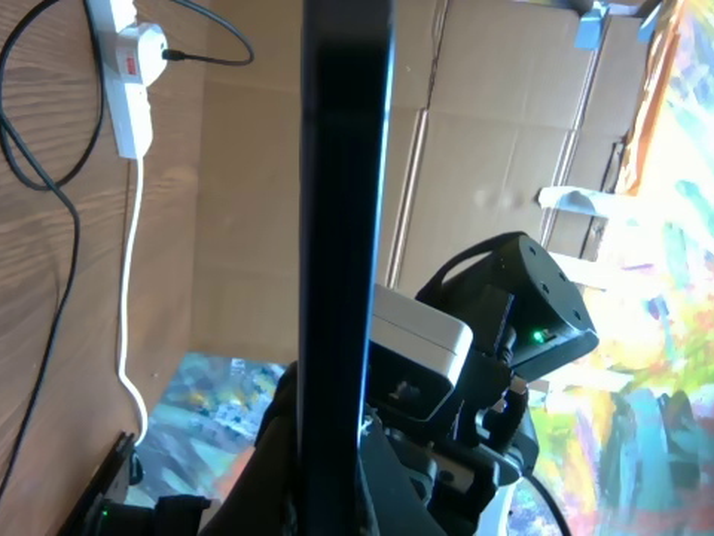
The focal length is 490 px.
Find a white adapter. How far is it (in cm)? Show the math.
Location: (133, 42)
Opposite edges: (105, 82), (160, 72)
Size in the image = sqrt((160 - 105)^2 + (82 - 72)^2) = 56 px
True size: about 5.9 cm
Depth = focal length * true size / size in the image = 490 * 5.9 / 56 = 51.6 cm
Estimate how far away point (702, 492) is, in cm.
120.6
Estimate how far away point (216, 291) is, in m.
1.068
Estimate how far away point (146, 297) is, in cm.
75.1
